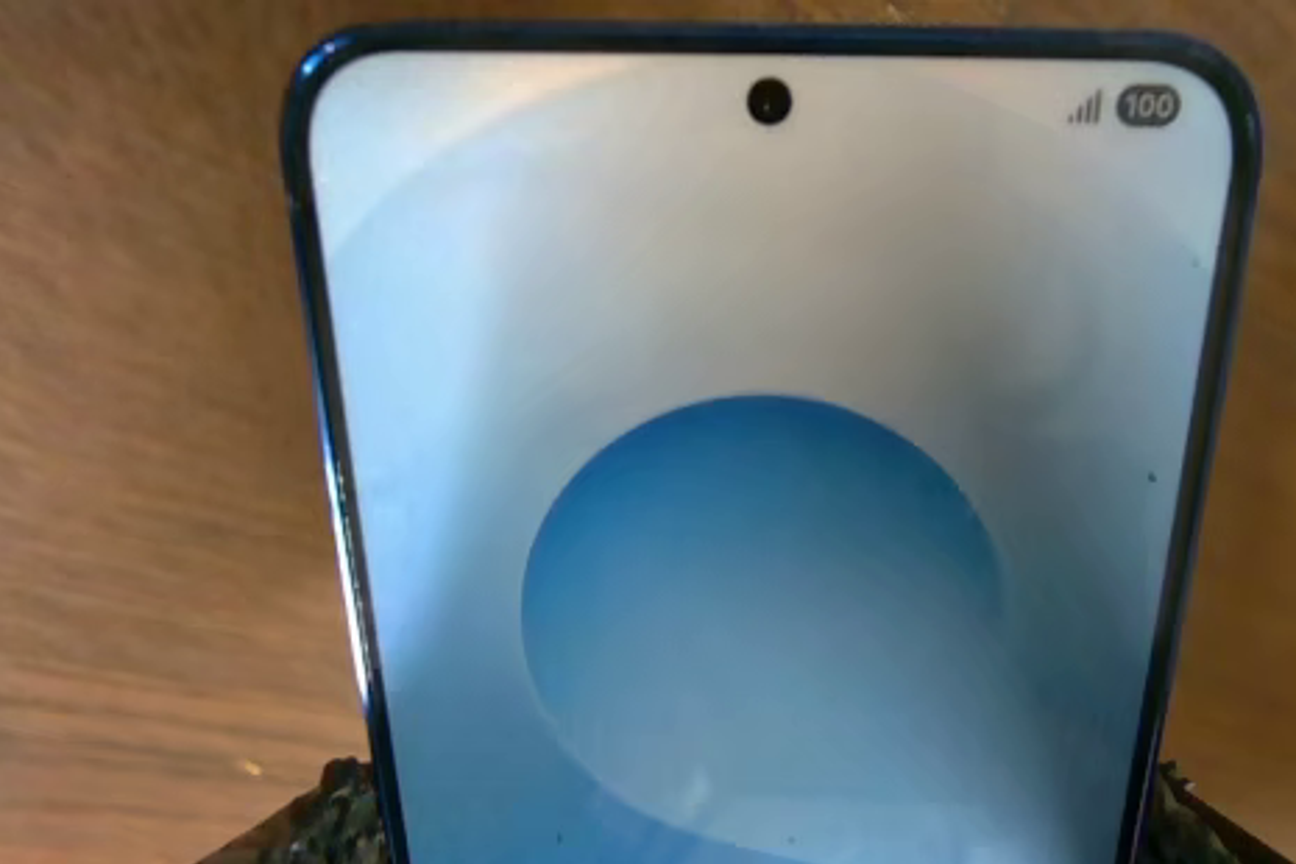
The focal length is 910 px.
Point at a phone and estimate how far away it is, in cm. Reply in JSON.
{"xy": [770, 291], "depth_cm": 6.9}
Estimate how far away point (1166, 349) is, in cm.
7.1
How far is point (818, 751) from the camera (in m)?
0.08
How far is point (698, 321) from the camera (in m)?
0.07
